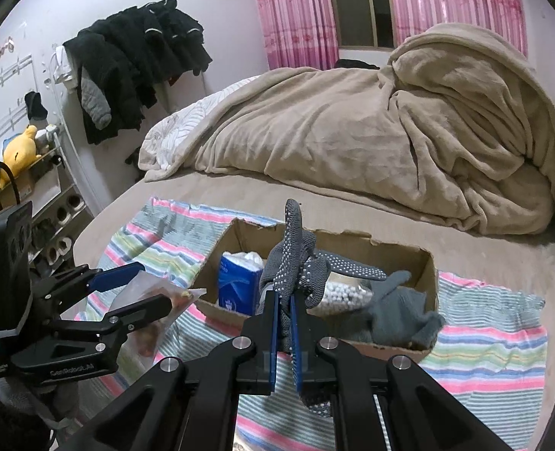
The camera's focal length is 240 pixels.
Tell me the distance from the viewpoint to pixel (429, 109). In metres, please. 0.325 m
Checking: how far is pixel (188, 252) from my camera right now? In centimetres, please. 38.5 cm
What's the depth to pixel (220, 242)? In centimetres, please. 28.6 cm
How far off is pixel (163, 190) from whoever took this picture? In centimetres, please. 61.1 cm
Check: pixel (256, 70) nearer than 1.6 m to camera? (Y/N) N
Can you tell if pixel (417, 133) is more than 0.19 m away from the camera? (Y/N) Y
